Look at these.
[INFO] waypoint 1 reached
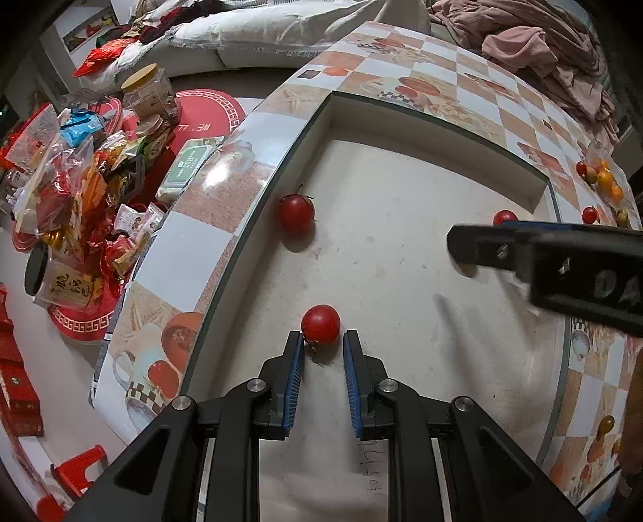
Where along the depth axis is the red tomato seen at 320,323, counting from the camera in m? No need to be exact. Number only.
0.12
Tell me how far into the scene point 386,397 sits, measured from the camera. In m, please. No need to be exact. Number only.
0.07
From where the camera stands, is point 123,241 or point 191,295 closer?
point 191,295
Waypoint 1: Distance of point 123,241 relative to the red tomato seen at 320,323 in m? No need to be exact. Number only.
0.40
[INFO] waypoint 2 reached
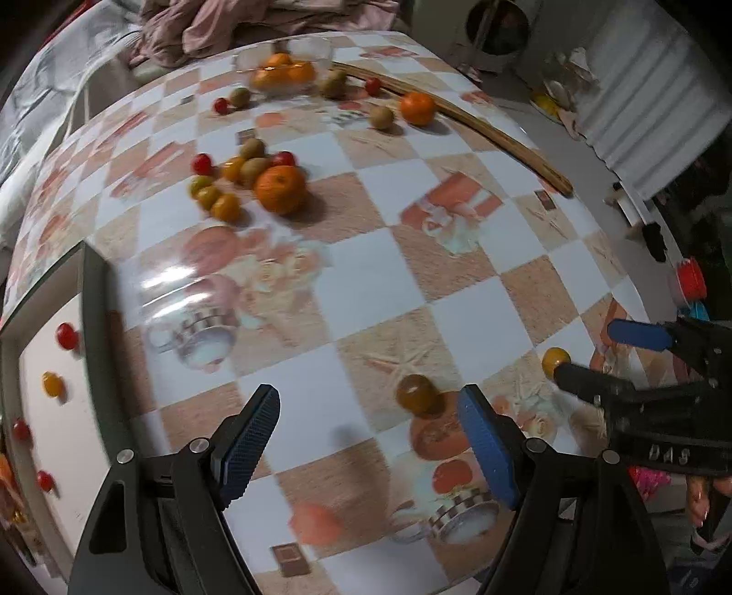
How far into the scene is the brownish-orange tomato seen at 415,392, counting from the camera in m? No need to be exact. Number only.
0.15
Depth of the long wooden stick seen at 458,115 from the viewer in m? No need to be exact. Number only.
0.25
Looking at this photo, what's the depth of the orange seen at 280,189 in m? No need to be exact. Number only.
0.17
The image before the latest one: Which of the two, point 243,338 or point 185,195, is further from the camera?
point 185,195
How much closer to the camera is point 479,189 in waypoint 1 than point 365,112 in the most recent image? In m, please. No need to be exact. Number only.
0.08
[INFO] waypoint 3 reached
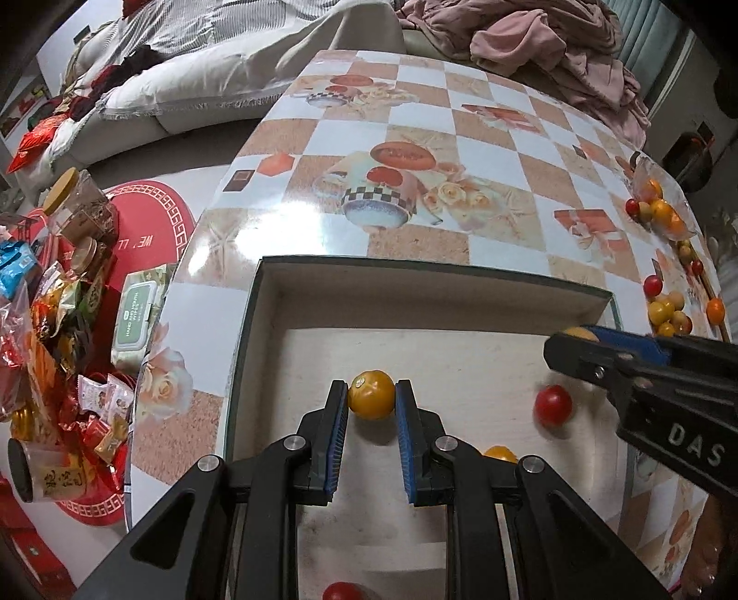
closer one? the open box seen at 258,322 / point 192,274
open box seen at 258,322
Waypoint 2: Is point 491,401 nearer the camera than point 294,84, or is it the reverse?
point 491,401
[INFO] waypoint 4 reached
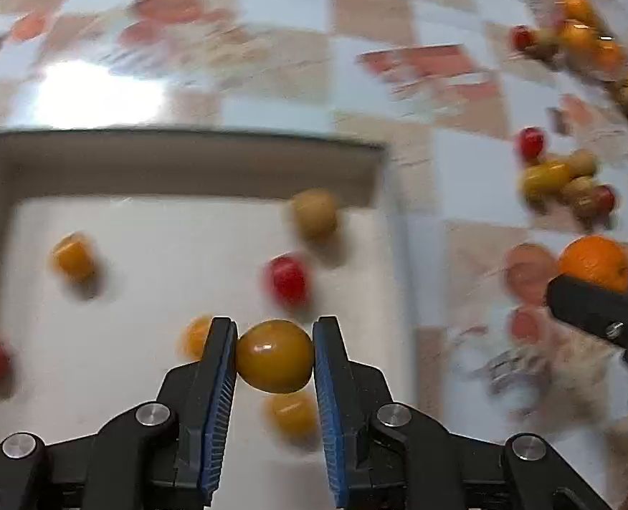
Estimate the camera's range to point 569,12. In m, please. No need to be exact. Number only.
0.32
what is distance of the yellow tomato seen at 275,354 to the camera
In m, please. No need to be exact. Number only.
0.12
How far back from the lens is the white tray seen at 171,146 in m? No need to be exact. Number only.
0.20
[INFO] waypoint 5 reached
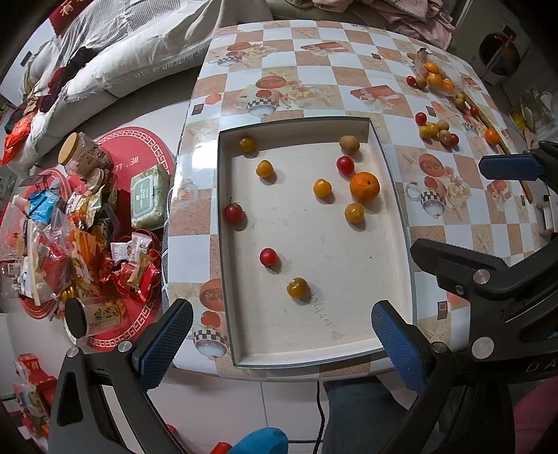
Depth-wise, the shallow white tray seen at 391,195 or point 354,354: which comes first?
point 354,354
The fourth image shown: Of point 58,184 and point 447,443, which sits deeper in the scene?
point 58,184
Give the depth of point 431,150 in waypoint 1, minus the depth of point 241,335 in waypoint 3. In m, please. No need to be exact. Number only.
0.06
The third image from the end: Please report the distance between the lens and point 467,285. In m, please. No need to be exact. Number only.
0.14
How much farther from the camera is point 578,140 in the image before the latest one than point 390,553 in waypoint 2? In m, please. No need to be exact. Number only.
0.17
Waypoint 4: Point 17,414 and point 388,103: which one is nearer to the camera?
point 17,414
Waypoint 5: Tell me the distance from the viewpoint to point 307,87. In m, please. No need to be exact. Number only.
0.30
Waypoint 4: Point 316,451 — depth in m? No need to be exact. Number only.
0.19
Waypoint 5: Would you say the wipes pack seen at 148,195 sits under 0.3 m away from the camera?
No
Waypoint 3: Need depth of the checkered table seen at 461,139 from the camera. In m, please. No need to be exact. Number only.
0.23
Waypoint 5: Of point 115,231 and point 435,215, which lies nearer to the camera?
point 435,215
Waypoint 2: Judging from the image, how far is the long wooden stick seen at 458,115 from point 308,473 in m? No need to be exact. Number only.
0.36
